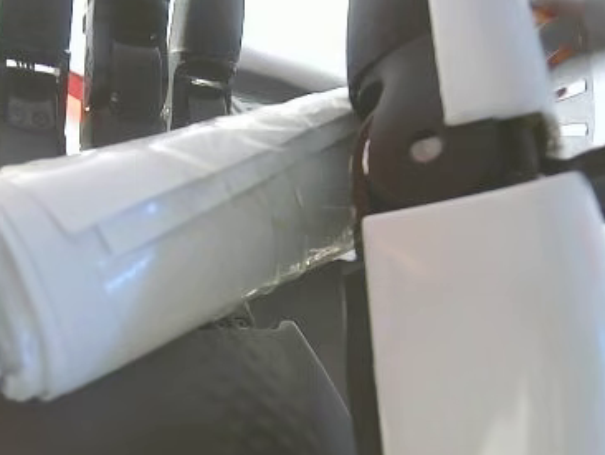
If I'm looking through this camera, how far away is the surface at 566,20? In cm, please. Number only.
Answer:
18.6
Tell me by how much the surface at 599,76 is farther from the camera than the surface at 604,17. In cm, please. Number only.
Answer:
3.0
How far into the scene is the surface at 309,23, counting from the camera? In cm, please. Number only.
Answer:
22.5
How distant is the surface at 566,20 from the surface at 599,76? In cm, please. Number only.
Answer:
3.5
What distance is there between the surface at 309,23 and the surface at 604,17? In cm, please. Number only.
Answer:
10.3
